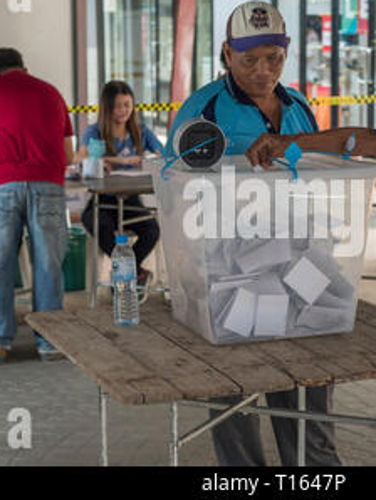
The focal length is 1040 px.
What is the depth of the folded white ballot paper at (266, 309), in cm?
263.5
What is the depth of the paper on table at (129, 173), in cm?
643.9
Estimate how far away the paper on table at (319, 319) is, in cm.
274.2
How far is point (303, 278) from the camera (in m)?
2.61
